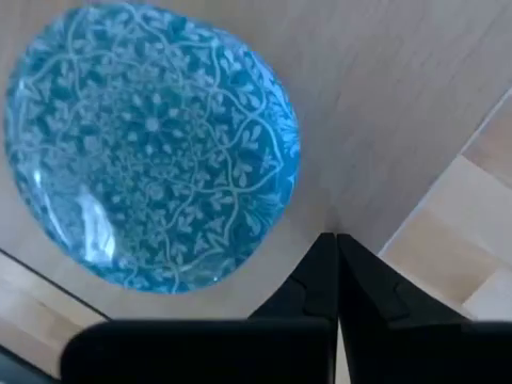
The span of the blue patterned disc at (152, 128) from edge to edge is seven centimetres.
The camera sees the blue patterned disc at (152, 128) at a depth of seven centimetres.
